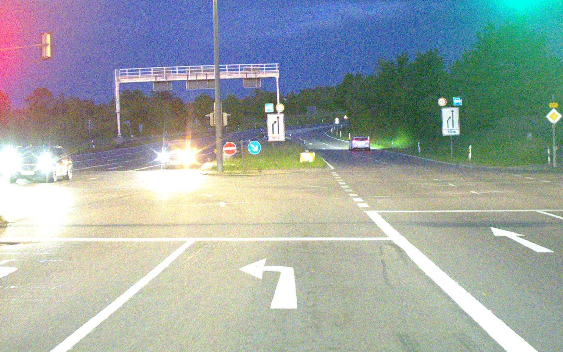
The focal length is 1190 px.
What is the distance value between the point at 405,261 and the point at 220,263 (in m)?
2.49

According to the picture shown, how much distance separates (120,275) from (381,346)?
602 cm

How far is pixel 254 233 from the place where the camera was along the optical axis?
21.2 meters

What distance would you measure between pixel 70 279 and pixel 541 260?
6.46 metres

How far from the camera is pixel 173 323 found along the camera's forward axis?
35.1 feet

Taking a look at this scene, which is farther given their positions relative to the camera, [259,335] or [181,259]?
[181,259]

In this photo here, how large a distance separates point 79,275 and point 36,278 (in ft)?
2.07

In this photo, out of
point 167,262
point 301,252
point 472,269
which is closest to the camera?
point 472,269

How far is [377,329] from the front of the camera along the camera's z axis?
10.2 metres

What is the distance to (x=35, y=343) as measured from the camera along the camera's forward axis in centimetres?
944

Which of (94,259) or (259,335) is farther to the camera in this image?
(94,259)

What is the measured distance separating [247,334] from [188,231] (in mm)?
11650

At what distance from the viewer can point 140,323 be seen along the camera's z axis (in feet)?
35.2

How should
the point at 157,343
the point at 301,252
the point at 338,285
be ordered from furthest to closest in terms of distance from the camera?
the point at 301,252 → the point at 338,285 → the point at 157,343

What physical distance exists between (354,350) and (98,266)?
23.6 ft

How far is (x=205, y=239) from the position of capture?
19.8 meters

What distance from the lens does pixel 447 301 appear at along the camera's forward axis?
11.9 m

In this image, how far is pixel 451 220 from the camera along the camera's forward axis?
2405cm

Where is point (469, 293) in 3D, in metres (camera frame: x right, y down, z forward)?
(2.01, 1.25, 12.71)

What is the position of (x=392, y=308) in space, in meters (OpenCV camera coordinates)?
(1.09, 1.30, 11.70)

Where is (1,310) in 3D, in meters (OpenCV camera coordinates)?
(-2.69, 1.28, 11.49)

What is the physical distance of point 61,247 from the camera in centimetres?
1826

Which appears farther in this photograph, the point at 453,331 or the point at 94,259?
the point at 94,259
